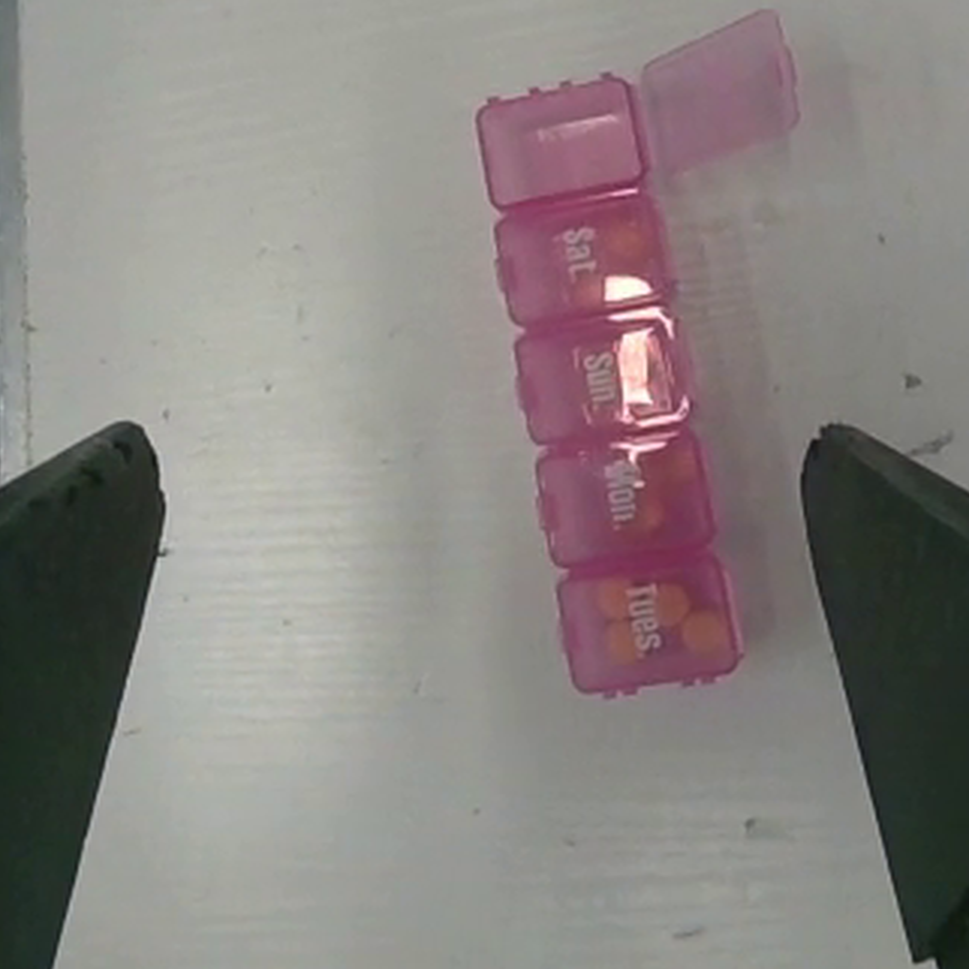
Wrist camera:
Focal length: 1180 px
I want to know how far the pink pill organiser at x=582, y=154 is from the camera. 279 millimeters
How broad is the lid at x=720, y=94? 40 millimeters
